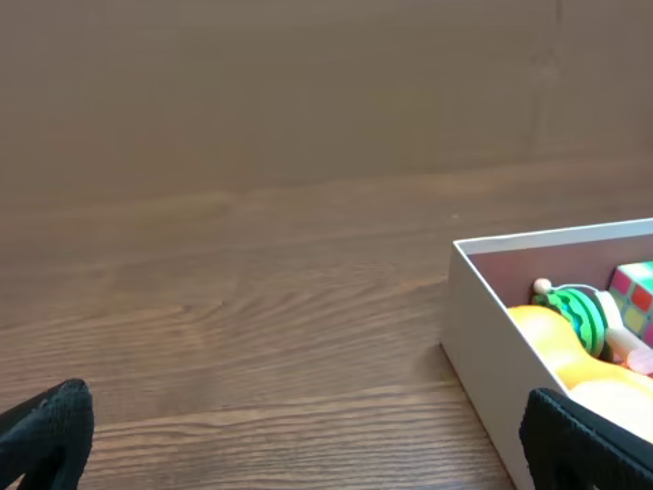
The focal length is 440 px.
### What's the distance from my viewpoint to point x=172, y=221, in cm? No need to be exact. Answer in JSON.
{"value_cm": 53}

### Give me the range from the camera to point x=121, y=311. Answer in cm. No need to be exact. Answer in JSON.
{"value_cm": 39}

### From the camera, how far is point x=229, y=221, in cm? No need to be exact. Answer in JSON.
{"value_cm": 52}

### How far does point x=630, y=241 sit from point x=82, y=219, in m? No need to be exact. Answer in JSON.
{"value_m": 0.57}

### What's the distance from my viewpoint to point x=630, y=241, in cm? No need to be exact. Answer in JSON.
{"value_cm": 32}

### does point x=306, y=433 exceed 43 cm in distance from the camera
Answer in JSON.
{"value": false}

